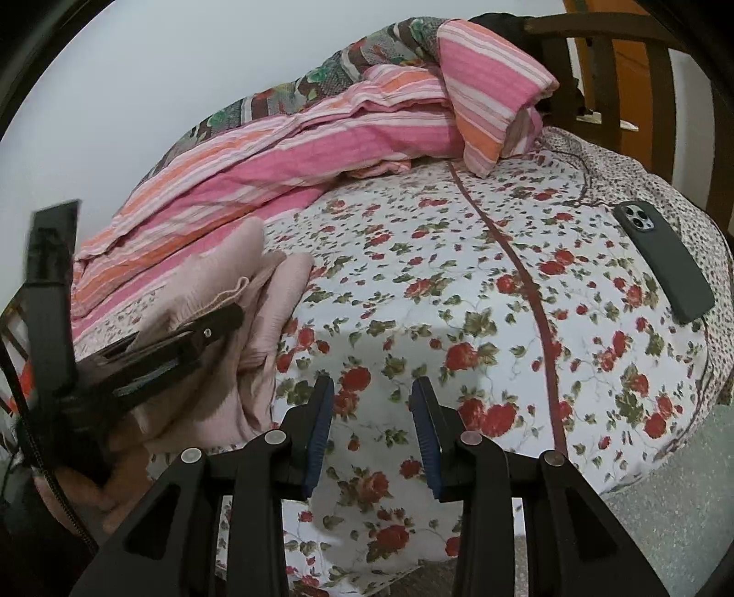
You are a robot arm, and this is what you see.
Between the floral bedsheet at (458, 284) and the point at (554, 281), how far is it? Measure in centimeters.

About 7.9 cm, straight-line.

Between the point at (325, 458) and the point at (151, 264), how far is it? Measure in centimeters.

About 68.9 cm, straight-line.

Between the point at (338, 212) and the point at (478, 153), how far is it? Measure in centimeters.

About 24.0 cm, straight-line.

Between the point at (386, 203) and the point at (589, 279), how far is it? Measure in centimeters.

About 29.5 cm, straight-line.

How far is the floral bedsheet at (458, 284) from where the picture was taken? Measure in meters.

Roughly 0.204 m.

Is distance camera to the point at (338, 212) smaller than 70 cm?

yes

